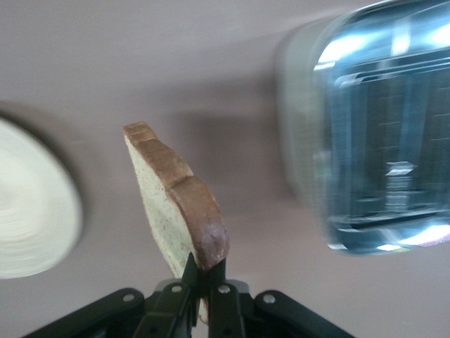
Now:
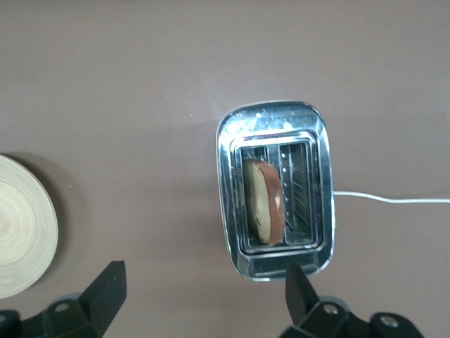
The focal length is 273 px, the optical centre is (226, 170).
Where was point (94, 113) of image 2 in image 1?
[91, 33]
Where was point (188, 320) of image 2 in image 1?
[240, 273]
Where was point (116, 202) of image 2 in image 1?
hidden
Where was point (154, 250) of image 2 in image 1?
hidden
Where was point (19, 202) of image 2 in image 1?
[16, 168]
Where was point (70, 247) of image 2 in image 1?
[94, 213]
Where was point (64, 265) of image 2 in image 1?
[91, 233]
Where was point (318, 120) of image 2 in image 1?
out of view
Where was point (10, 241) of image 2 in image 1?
[19, 215]
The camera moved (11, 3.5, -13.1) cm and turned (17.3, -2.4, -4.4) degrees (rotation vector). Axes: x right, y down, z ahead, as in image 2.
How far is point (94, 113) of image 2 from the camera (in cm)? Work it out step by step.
In image 1: (91, 33)
Lens distortion: small
Corrected for the turn = (91, 33) rotated by (-17.3, 2.4, 4.4) degrees = (124, 118)
Shift in x = 124 - 94 = 30 px
Pixels from centre = 124 - 226 = -102 px
Depth = (focal length · move right - pixels from centre · move ahead) / shift = (273 · 11 - (-102) · (-13.1)) / 30 = (3003 - 1336.2) / 30 = 1666.8 / 30 = 55.6 cm
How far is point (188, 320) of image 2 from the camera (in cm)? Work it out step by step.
In image 1: (240, 273)
Lens distortion: small
Corrected for the turn = (240, 273) rotated by (-17.3, 2.4, 4.4) degrees = (242, 385)
Shift in y = 385 - 320 = 65 px
Pixels from centre = 385 - 170 = 215 px
Depth = (focal length · move down - pixels from centre · move ahead) / shift = (273 · 3.5 - 215 · (-13.1)) / 65 = (955.5 - (-2816.5)) / 65 = 3772 / 65 = 58.0 cm
